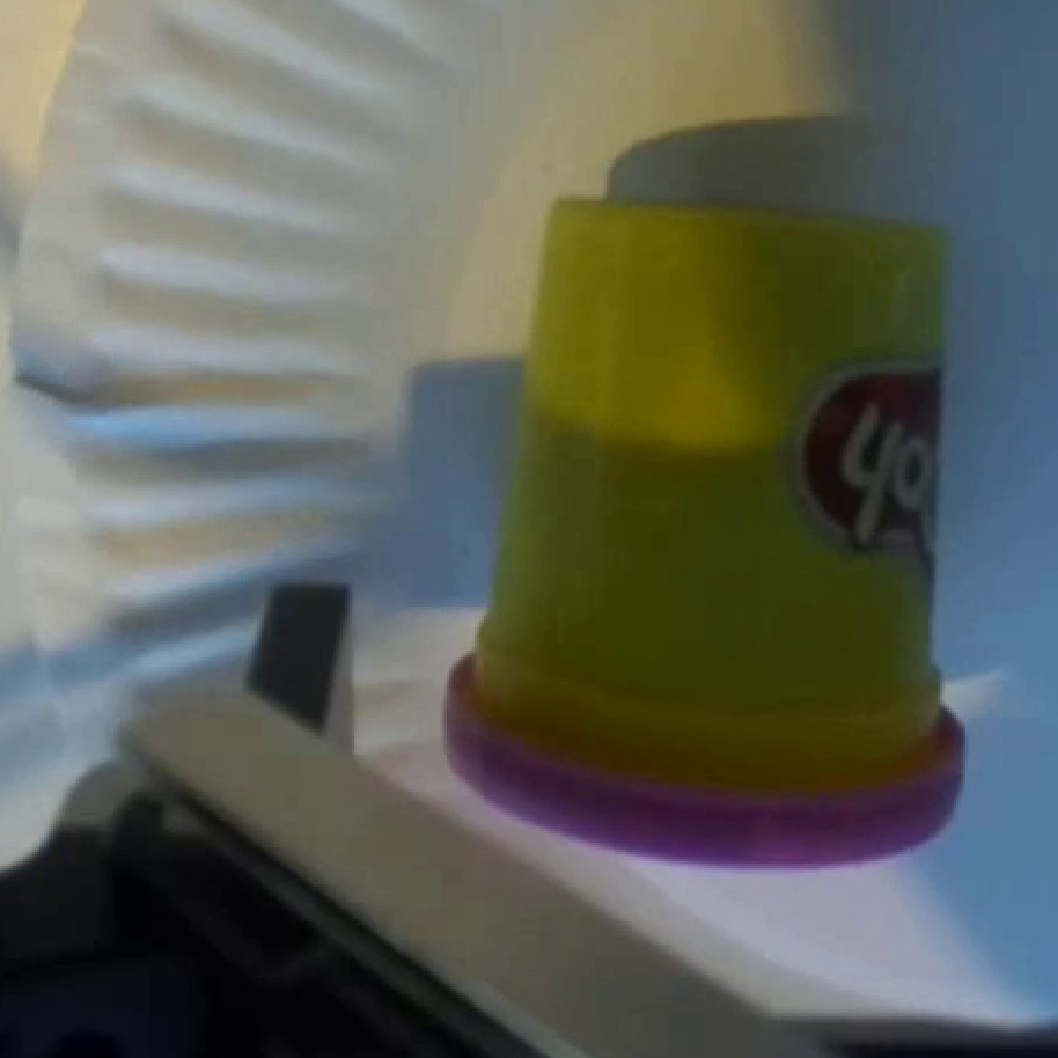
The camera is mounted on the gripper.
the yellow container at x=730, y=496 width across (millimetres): 38
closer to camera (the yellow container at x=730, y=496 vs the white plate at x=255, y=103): yellow container
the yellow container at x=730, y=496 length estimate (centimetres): 5
